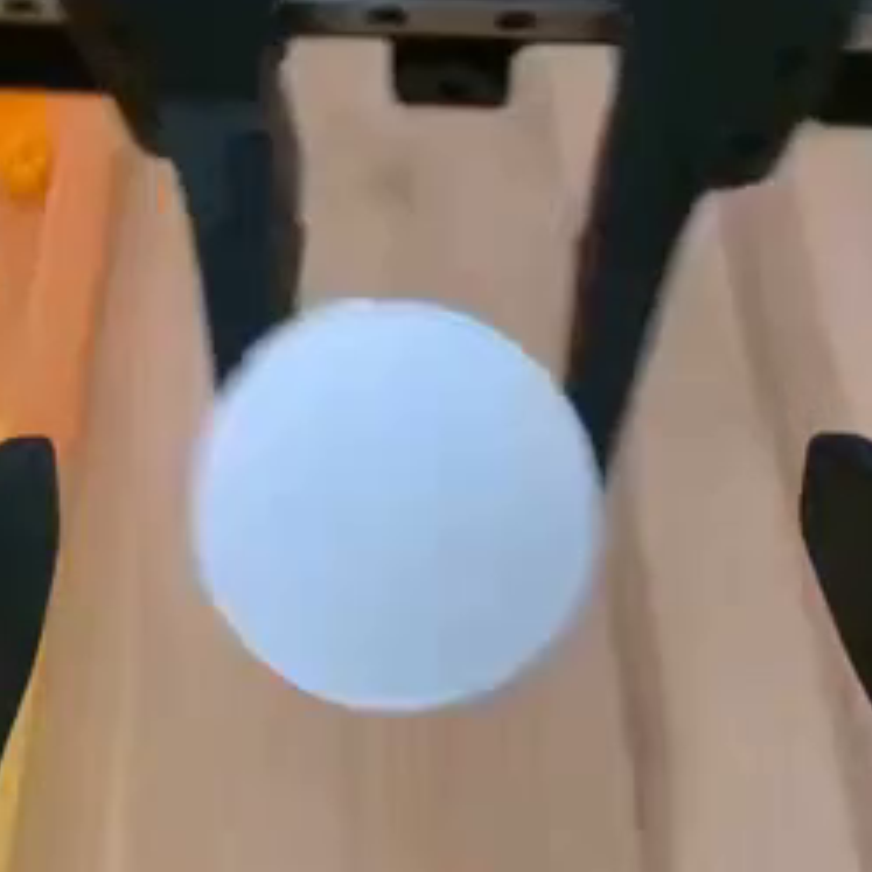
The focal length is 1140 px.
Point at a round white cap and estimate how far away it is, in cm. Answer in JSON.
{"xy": [400, 516], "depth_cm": 12.1}
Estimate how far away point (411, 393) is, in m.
0.123
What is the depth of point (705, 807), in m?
0.252
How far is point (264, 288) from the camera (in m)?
0.154
